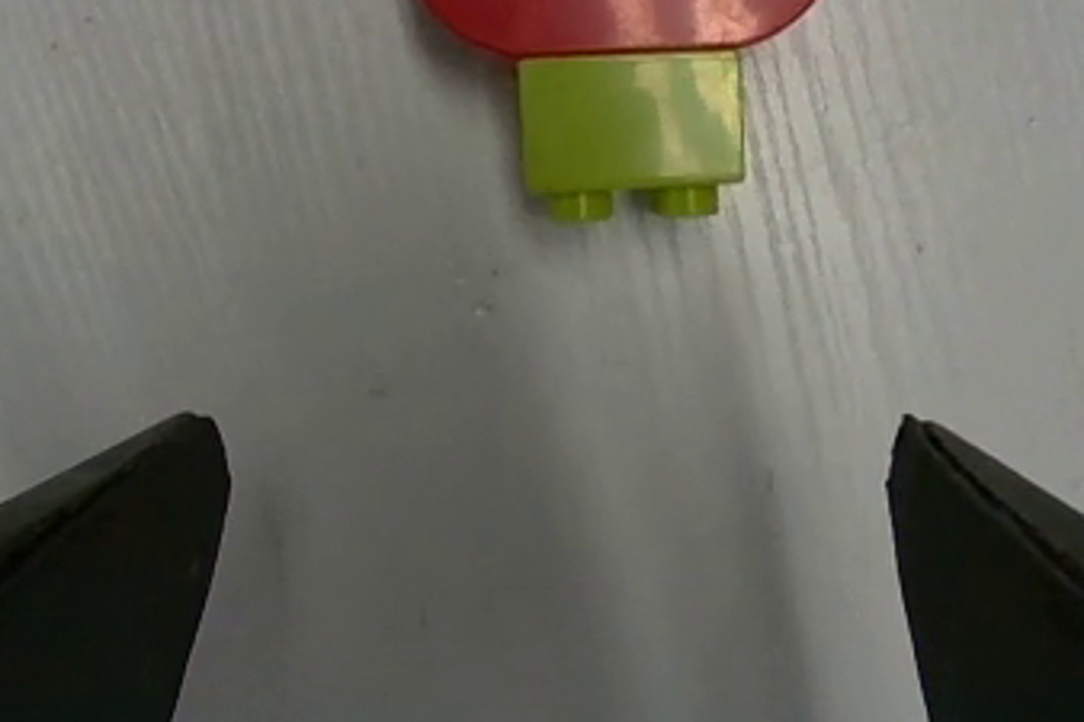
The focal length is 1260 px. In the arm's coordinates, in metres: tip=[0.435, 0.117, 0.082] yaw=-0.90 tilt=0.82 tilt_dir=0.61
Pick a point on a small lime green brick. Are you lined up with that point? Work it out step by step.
Small lime green brick: pixel (610, 123)
Going straight down, the gripper lands at: (544, 381)
Gap right in the picture ~ 0.009 m
Gap up in the picture ~ 0.042 m
Picture right, in the arm's axes = (cos(yaw), sin(yaw)) = (cos(-0.90), sin(-0.90)) = (0.622, -0.783)
Picture up, in the arm's axes = (-sin(yaw), cos(yaw)) = (0.783, 0.622)
Move = gap right * picture right + gap up * picture up = 0.009 * (0.622, -0.783) + 0.042 * (0.783, 0.622) = (0.038, 0.019) m
New position = tip + move = (0.435, 0.117) + (0.038, 0.019) = (0.473, 0.136) m
Length of the move = sqrt(0.038**2 + 0.019**2) = 0.042 m
Lined up (within 0.02 m)? 0.042 >= 0.02, so no
